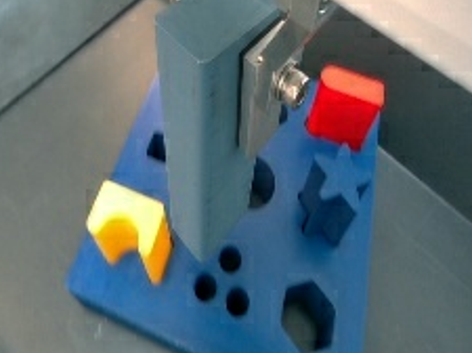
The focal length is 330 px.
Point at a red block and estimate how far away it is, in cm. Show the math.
Location: (345, 104)
Opposite edges: (314, 96), (373, 118)
Apparent size = √((373 − 314)² + (118 − 96)²) = 63 px
True size ≈ 5.1 cm
Distance = focal length × true size / apparent size = 330 × 5.1 / 63 = 26.7 cm
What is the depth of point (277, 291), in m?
0.26
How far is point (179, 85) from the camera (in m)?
0.12
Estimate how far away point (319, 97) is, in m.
0.29
